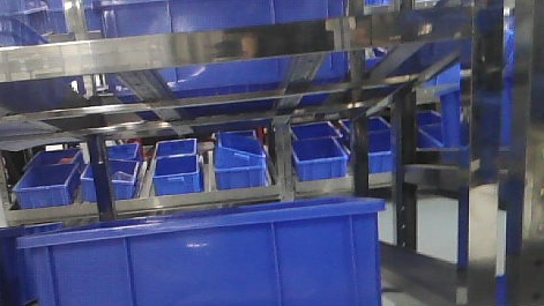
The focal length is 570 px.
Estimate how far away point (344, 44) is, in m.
0.671
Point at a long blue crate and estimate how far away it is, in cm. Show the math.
Position in the image: (209, 275)
Opposite edges: (39, 301), (379, 255)
Apparent span = sqrt((379 - 39)**2 + (301 - 255)**2) = 343 px
Real span ~ 44.3 cm
Distance from the camera = focal length * real span / apparent span = 570 * 44.3 / 343 = 73.6 cm
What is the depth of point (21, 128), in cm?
111.8
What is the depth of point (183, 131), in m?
1.332
